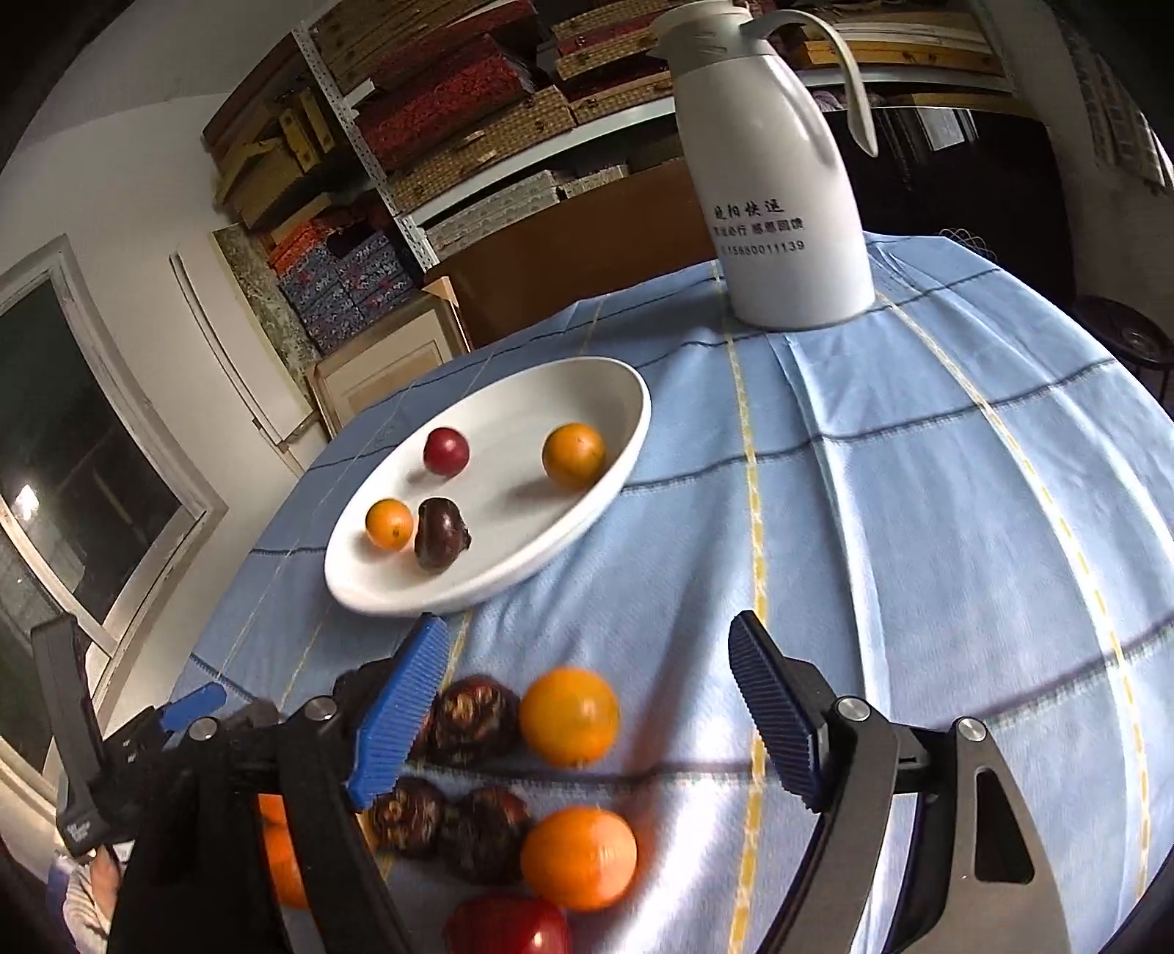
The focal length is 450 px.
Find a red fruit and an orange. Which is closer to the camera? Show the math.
Red fruit: at (446, 448), depth ≈ 33.6 cm
Orange: at (580, 853), depth ≈ 10.3 cm
Compare the depths: 10.3 < 33.6
Closer: orange
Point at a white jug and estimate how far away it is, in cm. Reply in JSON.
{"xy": [772, 187], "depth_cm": 25.6}
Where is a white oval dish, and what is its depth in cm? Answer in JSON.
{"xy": [519, 518], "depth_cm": 28.1}
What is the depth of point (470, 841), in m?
0.123
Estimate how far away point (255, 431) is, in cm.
117.8
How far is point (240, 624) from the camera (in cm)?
35.9
